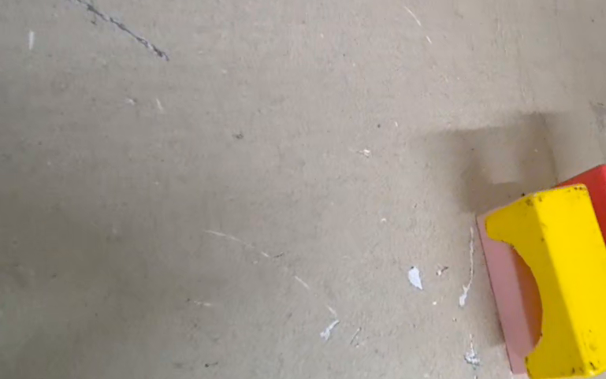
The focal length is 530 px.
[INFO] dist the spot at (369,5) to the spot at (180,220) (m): 0.112
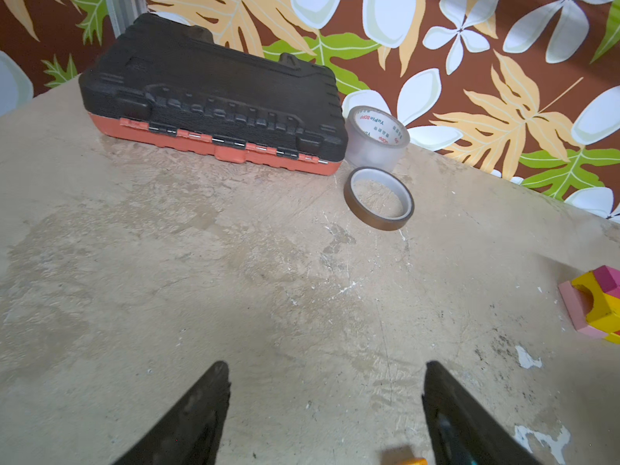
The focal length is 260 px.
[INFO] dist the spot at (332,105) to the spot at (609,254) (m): 0.524
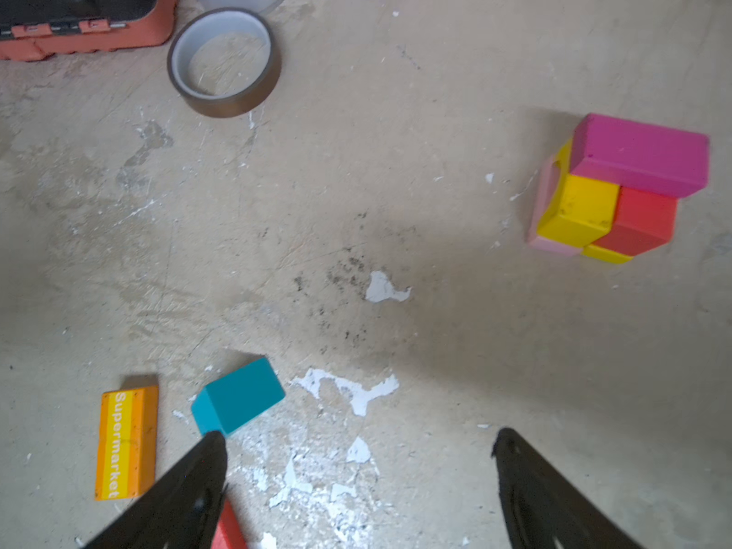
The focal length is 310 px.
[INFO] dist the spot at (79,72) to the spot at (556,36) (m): 0.416
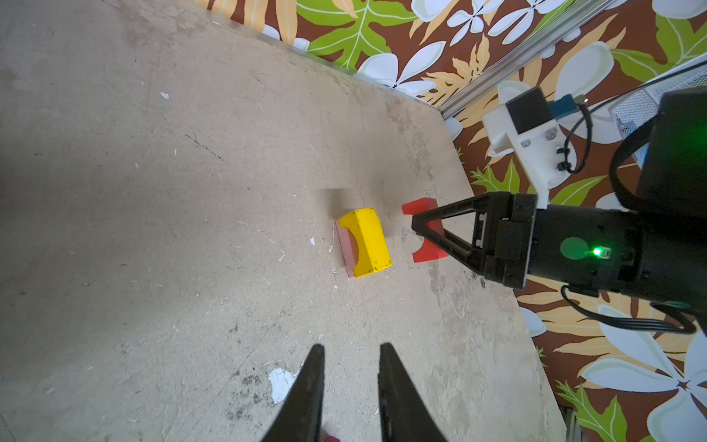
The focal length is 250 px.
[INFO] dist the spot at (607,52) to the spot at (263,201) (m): 0.682
